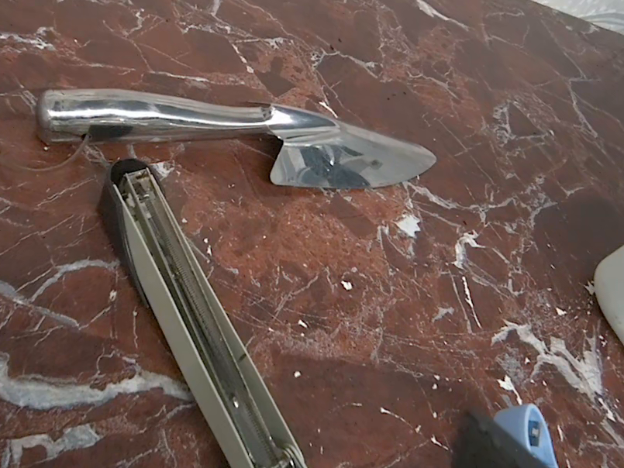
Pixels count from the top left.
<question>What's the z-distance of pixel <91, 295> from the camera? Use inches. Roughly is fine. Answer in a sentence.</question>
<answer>From where the picture was taken, pixel <91, 295> is about 9in away.</answer>
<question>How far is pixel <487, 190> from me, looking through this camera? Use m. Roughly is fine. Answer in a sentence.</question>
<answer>The estimated depth of pixel <487, 190> from the camera is 0.45m.</answer>
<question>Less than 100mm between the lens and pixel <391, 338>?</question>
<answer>Nope</answer>
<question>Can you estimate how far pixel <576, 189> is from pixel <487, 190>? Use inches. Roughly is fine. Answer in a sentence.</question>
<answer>The straight-line distance between pixel <487, 190> and pixel <576, 189> is 5in.</answer>
